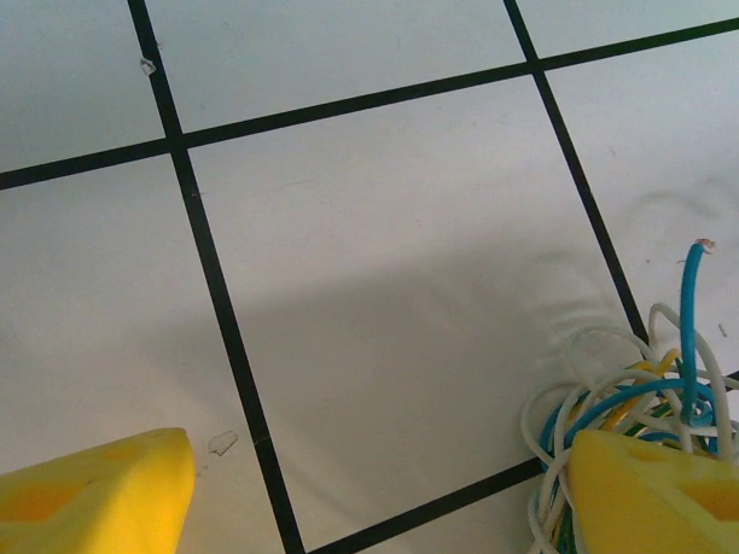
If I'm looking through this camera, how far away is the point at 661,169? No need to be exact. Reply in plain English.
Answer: It's roughly 14 cm from the lens.
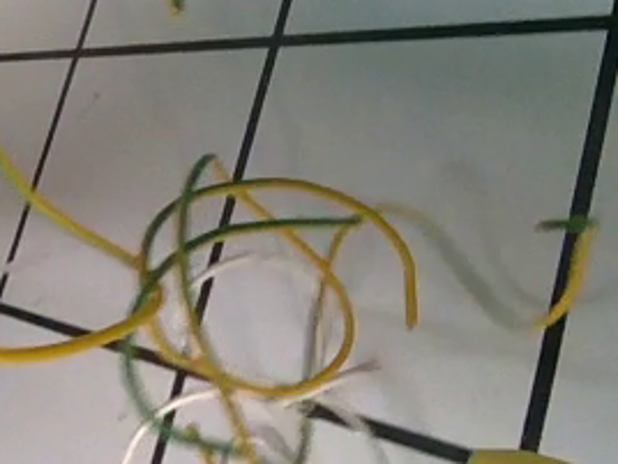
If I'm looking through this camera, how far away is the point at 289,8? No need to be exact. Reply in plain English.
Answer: It's roughly 28 cm from the lens.
